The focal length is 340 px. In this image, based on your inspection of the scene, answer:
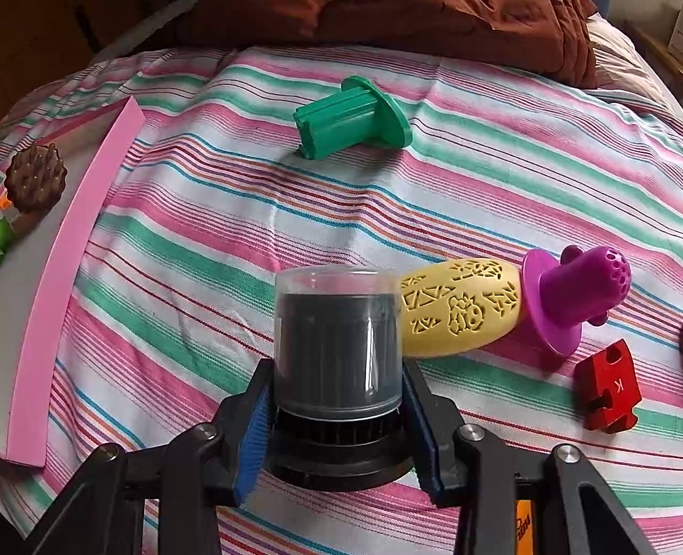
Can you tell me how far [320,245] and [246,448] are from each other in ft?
0.398

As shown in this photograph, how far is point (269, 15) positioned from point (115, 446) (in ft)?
1.217

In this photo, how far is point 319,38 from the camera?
0.910 ft

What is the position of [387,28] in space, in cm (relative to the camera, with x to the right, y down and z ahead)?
(4.6, -24.4, 26.1)

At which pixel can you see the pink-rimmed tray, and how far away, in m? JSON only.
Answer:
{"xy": [65, 279], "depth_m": 0.160}

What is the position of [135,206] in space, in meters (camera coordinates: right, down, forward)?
(-0.132, -0.046, 0.184)

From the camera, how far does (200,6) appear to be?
26.6cm

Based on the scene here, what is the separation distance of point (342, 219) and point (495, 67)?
25.8 cm

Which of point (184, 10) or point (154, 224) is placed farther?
point (184, 10)

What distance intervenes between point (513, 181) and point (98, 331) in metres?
0.270

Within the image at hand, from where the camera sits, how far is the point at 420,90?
0.810 feet

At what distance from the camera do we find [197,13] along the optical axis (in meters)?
0.276

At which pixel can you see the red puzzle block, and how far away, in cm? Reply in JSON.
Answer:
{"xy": [610, 389], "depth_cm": 11.7}

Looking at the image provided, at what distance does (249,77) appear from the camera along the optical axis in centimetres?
25.6

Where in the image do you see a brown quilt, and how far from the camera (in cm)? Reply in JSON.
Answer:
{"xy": [427, 0], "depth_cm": 23.5}

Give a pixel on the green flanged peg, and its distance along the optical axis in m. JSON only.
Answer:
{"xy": [353, 123], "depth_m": 0.193}

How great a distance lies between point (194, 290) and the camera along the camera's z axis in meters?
0.167

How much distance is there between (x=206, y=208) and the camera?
194mm

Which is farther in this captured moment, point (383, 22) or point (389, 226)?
point (383, 22)

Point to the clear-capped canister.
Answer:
(336, 340)

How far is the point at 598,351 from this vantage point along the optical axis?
142mm

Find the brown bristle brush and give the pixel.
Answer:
(35, 177)
